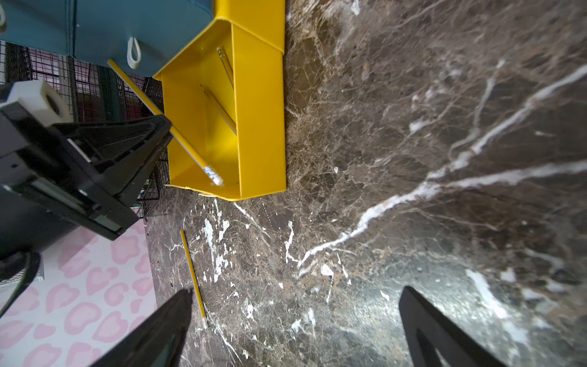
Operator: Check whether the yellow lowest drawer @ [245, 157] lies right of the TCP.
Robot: No
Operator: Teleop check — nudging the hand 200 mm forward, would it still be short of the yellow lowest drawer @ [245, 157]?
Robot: No
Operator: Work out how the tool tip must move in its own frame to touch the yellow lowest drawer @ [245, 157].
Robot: 40 mm left, 28 mm up, 104 mm forward
